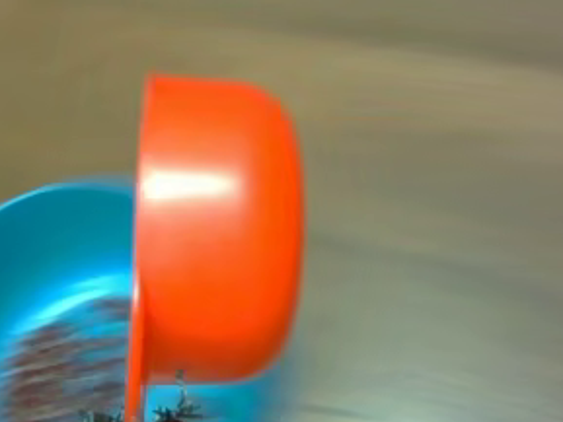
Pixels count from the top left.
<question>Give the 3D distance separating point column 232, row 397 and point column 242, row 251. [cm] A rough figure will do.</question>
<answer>The distance is about 21 cm.</answer>
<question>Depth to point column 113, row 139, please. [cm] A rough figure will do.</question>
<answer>I'd say 42 cm.</answer>
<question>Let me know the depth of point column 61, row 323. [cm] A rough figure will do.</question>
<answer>Depth: 31 cm.</answer>
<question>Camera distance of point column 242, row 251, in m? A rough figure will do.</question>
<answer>It's about 0.10 m away.</answer>
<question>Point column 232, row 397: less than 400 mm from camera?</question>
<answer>Yes.</answer>
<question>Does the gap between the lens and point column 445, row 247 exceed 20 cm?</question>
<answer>Yes.</answer>
